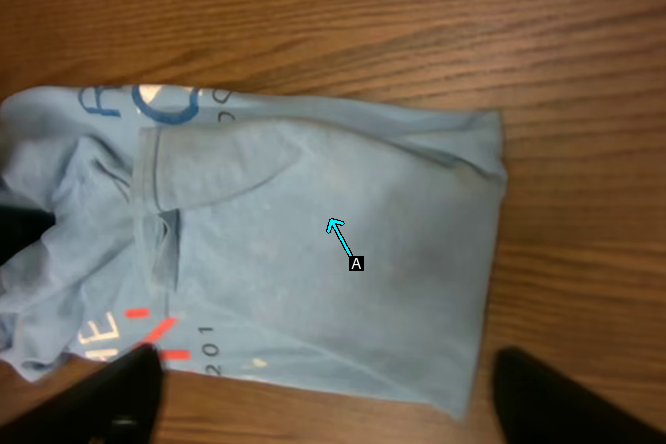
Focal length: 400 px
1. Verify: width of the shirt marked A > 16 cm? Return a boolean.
True
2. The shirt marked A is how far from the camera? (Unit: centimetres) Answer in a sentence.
By my estimate, the shirt marked A is 26.1 cm from the camera.
